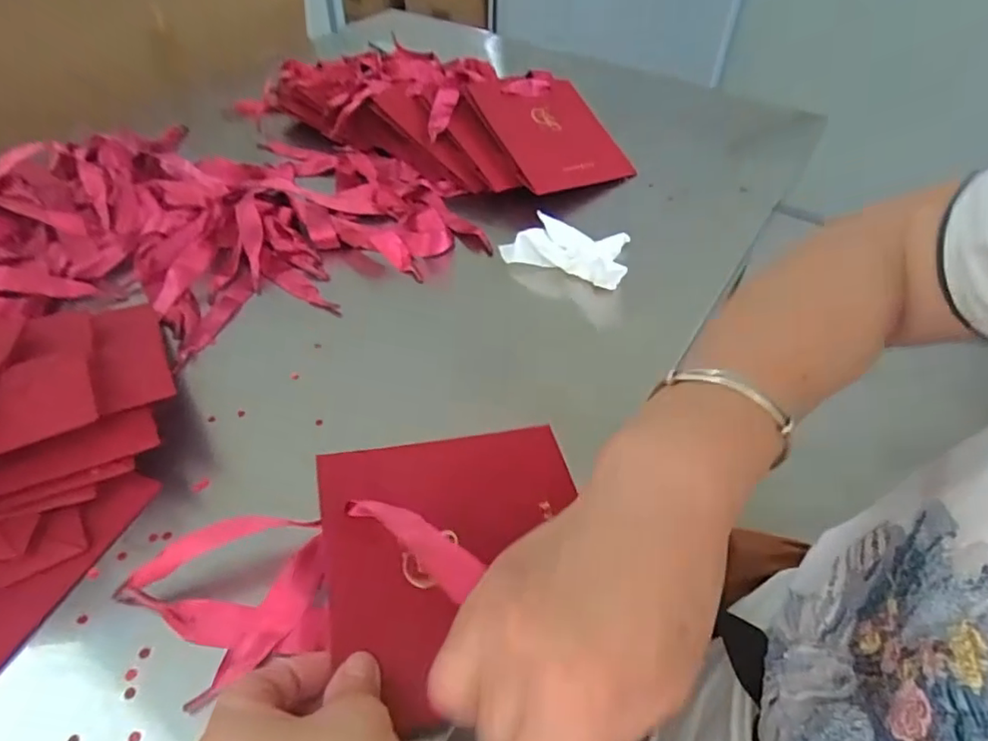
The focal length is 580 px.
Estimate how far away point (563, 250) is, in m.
0.480
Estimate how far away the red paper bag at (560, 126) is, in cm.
59.0
